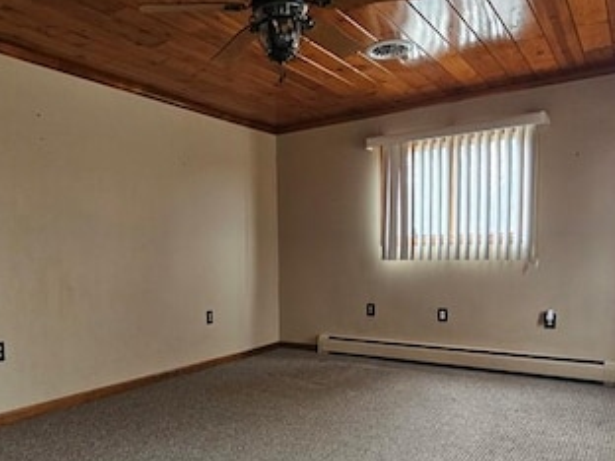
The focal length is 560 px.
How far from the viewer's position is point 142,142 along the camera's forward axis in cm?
426

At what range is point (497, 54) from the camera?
391 cm

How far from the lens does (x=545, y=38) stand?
12.0 ft

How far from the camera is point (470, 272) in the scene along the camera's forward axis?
4755 millimetres

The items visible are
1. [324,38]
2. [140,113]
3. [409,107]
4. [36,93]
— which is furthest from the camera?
[409,107]

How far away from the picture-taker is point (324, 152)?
18.2 feet

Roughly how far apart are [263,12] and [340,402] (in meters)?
2.39

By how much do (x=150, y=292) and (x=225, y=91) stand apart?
1675 mm

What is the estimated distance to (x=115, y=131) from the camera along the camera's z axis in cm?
403

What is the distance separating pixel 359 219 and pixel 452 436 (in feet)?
8.72

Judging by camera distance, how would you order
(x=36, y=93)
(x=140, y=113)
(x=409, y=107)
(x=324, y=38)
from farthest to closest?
(x=409, y=107)
(x=140, y=113)
(x=36, y=93)
(x=324, y=38)

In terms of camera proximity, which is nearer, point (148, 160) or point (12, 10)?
point (12, 10)

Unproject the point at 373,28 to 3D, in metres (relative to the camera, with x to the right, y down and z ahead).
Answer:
(0.35, -1.11, 3.33)

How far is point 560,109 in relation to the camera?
14.7 ft

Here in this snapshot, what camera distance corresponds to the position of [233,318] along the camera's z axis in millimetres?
5122

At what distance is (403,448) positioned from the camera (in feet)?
9.16

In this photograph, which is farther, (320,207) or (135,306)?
(320,207)

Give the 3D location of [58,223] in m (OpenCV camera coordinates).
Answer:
(-1.66, -0.04, 3.56)

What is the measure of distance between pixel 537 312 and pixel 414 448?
212 cm

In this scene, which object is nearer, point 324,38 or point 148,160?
point 324,38

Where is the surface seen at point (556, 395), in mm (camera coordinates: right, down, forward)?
(1670, 1135, 3858)

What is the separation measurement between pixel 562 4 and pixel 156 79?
2.57m

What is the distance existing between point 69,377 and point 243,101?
8.58ft
